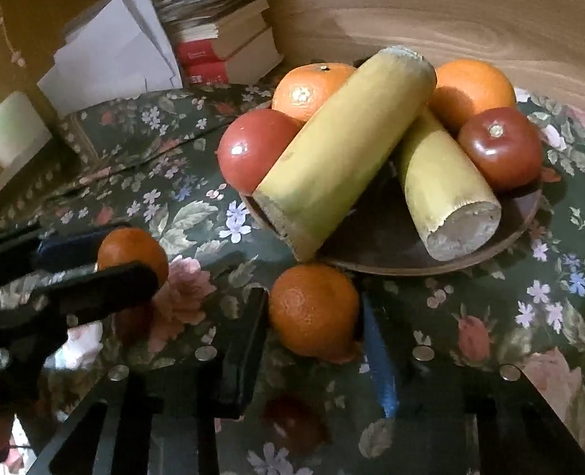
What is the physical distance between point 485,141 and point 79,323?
0.188 meters

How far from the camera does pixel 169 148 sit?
0.789 ft

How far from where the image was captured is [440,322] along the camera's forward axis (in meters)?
0.113

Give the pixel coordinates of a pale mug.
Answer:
(9,134)

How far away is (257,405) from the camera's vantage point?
0.357ft

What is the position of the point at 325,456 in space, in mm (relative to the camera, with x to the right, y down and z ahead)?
(11, 84, 90)

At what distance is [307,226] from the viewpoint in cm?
10.4

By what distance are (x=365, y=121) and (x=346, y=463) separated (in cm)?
13.4

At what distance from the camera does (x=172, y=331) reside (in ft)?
0.451

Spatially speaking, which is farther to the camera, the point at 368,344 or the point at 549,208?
the point at 549,208

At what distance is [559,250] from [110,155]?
391 mm

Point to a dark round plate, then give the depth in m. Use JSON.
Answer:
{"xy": [392, 244], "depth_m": 0.127}

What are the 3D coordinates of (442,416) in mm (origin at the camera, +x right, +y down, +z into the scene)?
(33, 41, 52)

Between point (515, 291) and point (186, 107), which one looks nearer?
point (515, 291)

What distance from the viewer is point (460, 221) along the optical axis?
96 mm

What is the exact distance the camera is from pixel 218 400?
66 mm

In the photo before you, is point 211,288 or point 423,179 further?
point 211,288

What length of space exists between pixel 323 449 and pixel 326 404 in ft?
0.064

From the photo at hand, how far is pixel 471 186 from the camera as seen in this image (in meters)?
0.094
